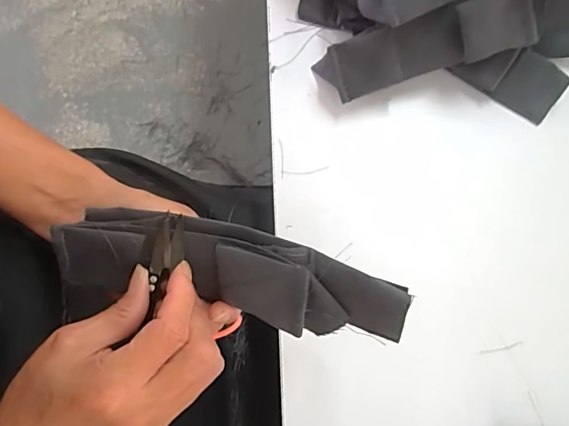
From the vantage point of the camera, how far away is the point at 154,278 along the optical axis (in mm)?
256

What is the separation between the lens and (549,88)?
0.38 metres

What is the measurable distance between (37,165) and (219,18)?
1186mm

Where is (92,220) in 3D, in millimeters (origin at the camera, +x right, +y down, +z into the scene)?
(-106, 4, 259)

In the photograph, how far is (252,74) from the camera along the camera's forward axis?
131.7 cm

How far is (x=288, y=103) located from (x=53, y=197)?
7.85 inches

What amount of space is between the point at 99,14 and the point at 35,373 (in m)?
1.38

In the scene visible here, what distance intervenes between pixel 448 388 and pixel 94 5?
1.44 metres

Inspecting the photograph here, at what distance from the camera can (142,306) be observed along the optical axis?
24.8 centimetres

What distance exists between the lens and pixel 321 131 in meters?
0.39

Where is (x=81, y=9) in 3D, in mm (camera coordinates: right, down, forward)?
(-596, -598, 1369)

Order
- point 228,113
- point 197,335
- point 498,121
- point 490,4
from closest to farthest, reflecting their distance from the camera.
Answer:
1. point 197,335
2. point 490,4
3. point 498,121
4. point 228,113

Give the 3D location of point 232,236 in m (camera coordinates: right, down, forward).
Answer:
(-0.028, 0.013, 0.251)

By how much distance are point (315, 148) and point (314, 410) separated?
20.3cm

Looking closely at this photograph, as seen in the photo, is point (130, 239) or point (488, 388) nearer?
point (130, 239)

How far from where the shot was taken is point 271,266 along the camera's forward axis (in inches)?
9.39

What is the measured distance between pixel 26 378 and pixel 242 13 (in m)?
1.30

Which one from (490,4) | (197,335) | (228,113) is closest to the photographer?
(197,335)

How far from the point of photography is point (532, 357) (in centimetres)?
33.7

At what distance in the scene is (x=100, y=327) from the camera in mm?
239

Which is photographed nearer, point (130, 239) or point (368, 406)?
point (130, 239)

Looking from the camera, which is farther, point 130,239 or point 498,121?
point 498,121

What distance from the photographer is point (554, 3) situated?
35.0cm
